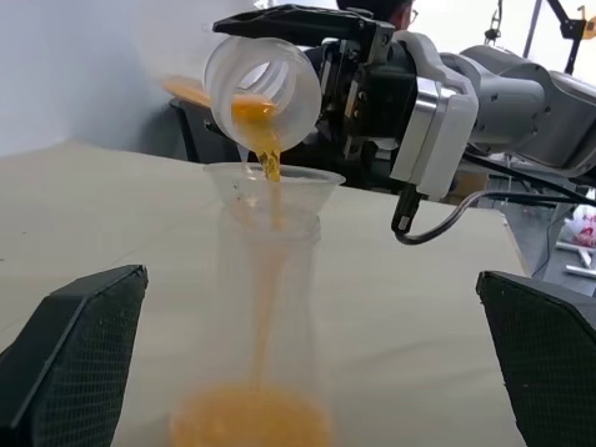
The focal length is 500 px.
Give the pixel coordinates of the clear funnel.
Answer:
[268,187]

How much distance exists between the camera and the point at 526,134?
30.5 centimetres

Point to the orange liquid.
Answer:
(263, 140)

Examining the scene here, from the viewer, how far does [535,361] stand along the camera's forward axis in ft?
0.263

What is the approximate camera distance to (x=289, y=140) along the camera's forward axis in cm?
22.6

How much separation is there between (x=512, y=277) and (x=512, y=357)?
0.015 m

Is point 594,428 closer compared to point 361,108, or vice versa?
point 594,428

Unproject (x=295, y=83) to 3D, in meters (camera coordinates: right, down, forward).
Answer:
(-0.001, -0.061, 0.219)

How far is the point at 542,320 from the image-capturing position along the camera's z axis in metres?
0.080

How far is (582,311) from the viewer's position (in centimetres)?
7.4

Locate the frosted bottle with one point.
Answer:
[258, 315]

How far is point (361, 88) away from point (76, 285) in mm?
180

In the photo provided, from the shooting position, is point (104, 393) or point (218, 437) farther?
point (218, 437)

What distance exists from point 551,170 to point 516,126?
0.050 metres

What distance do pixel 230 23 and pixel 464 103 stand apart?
0.367 ft

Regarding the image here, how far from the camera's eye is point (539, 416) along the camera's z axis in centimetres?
7.7

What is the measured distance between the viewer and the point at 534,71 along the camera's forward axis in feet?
0.989

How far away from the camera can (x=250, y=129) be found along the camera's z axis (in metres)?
0.221

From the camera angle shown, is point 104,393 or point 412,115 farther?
point 412,115

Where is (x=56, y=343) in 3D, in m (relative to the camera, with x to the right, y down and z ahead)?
(-0.032, 0.016, 0.063)
